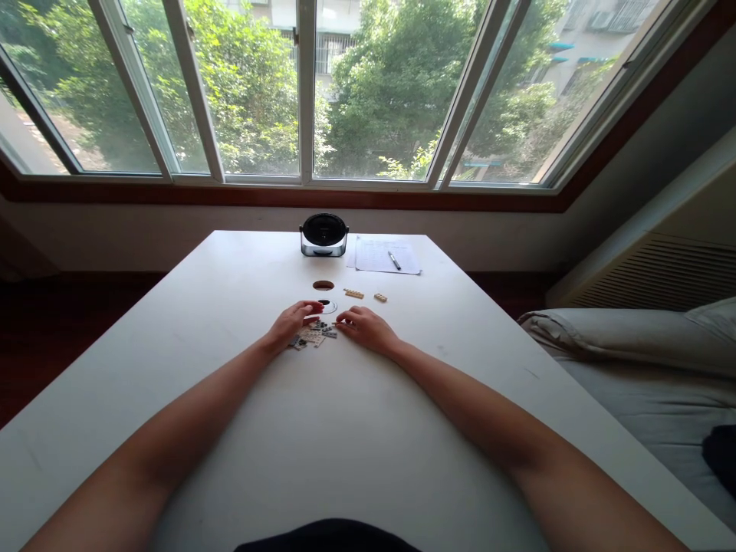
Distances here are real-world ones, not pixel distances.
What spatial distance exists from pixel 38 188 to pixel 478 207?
107.83 inches

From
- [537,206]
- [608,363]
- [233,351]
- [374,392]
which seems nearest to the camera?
[374,392]

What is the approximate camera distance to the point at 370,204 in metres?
1.448

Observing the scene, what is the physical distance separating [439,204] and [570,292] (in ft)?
4.489

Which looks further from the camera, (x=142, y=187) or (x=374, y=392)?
(x=142, y=187)

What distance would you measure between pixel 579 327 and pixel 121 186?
7.986 ft

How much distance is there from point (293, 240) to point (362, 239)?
27.9 centimetres

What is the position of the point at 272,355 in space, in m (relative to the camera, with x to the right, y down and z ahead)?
(-0.176, 0.193, 0.410)

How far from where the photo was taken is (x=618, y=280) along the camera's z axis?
1756 mm

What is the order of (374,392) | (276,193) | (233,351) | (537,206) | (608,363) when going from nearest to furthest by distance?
(374,392)
(233,351)
(608,363)
(276,193)
(537,206)

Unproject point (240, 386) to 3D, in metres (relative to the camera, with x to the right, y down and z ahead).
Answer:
(-0.200, 0.231, 0.345)

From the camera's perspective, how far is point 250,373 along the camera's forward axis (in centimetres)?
36.6

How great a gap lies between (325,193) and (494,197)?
1.016 metres

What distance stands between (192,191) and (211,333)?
1.268m

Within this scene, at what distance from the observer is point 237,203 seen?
4.413 ft

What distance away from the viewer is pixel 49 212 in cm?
124.8

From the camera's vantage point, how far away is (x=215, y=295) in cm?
55.6

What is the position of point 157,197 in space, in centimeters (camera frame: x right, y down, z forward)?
(-126.5, -62.7, 122.2)

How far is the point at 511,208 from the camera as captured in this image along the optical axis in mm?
1762

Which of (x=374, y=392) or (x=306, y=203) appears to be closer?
(x=374, y=392)

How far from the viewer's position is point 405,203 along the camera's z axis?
145.4 cm

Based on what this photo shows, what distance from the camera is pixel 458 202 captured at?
1537 millimetres
